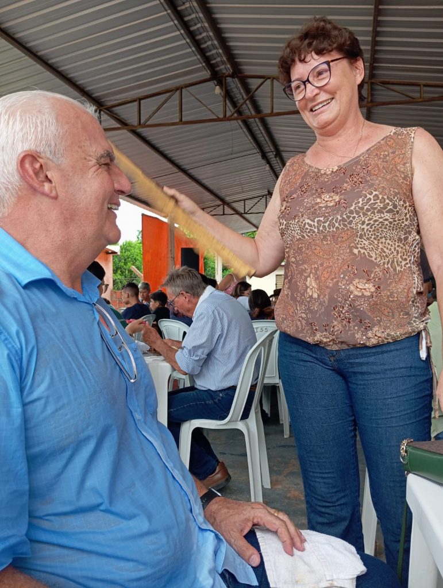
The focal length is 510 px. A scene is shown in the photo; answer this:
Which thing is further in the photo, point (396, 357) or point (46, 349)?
point (396, 357)

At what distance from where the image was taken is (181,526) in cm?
93

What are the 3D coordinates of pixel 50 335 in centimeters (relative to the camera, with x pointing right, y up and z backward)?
(-29, -7, -86)

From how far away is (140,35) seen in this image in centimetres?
611

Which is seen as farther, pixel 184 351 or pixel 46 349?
pixel 184 351

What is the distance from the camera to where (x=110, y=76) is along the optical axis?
6.99 meters

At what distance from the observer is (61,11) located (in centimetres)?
523

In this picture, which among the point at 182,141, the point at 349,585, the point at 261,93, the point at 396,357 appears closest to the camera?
the point at 349,585

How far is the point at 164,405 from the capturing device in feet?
8.45

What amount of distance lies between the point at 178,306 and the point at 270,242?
7.00ft

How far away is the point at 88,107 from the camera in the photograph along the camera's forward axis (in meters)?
1.19

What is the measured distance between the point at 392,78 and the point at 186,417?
19.7 feet

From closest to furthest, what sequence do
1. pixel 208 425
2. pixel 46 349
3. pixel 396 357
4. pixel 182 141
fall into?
pixel 46 349, pixel 396 357, pixel 208 425, pixel 182 141

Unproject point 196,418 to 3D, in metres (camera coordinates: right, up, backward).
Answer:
(-0.15, -0.75, -3.10)

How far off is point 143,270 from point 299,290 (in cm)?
1101

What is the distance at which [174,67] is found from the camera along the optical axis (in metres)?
7.25

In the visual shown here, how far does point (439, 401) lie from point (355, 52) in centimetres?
103

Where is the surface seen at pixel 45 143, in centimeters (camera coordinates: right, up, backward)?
(-34, 29, -98)

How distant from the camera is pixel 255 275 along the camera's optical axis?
1.78m

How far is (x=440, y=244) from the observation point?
4.52ft

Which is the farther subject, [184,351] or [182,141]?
[182,141]

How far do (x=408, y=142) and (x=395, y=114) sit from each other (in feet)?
25.2

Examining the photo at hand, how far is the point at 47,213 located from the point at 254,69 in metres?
7.37
